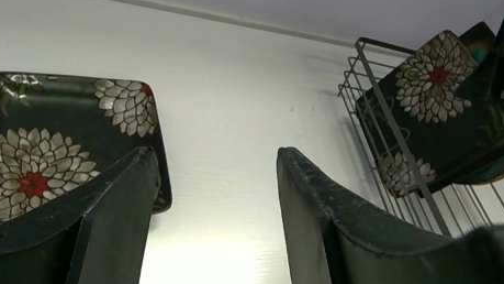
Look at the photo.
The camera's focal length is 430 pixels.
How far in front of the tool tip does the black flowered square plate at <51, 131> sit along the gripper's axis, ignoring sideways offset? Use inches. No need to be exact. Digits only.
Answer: 8
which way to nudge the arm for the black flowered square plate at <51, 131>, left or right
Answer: left
